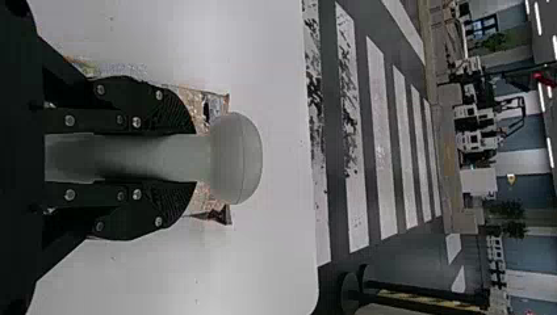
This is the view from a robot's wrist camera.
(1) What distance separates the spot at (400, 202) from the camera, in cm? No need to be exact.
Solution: Close to 352 cm.
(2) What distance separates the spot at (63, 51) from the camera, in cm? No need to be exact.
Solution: Close to 27 cm.
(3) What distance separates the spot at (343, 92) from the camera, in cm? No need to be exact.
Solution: Close to 256 cm.
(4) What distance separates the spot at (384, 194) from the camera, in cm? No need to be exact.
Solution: Close to 310 cm.
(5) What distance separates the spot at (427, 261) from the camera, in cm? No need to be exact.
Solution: Close to 430 cm.
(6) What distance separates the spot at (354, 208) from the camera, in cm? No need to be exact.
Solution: Close to 248 cm.
